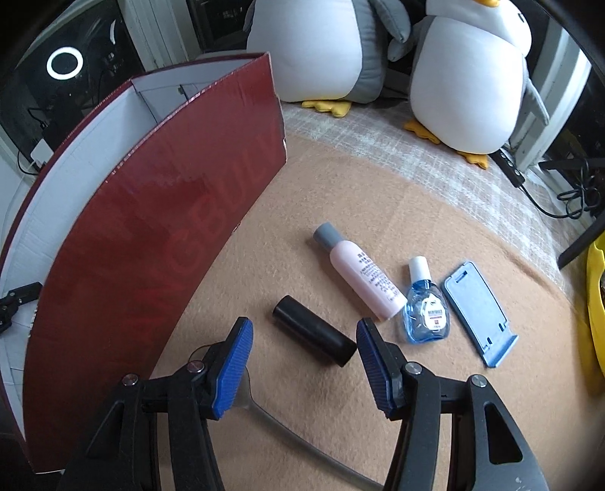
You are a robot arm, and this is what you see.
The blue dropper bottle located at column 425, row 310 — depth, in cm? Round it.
Maybe 12 cm.
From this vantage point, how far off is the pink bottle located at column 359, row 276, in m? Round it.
Around 0.13 m.
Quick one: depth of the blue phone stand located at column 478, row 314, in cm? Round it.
Roughly 13 cm from the viewpoint.
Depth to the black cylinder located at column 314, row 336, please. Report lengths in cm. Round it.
12 cm.
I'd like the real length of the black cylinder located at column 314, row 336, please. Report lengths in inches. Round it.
2 in.
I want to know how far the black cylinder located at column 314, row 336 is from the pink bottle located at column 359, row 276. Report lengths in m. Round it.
Looks like 0.04 m.
